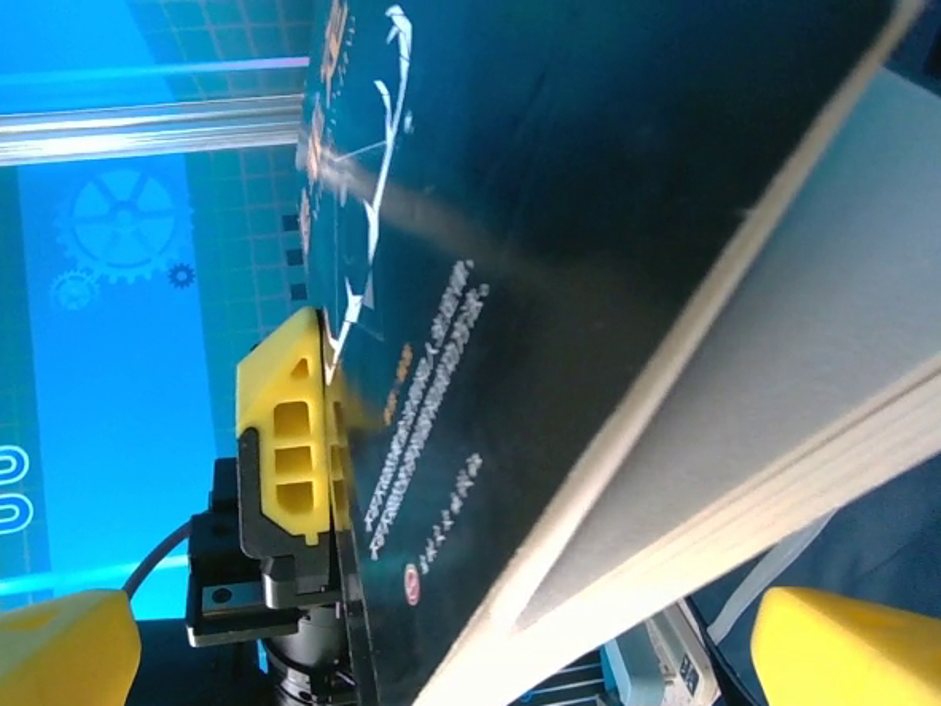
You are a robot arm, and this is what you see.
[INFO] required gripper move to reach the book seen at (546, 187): right: 0.011 m, up: 0.062 m, forward: 0.003 m
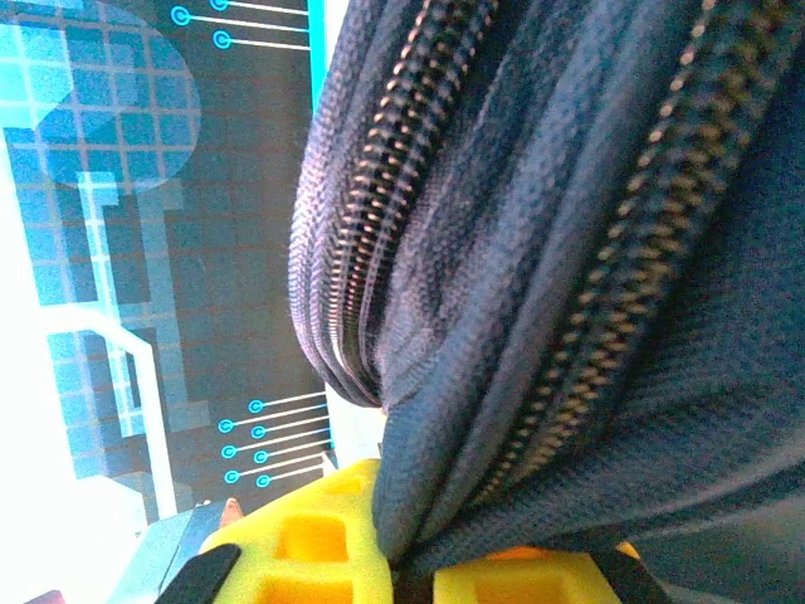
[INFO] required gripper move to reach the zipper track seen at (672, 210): right: 0.025 m, up: 0.059 m, back: 0.020 m
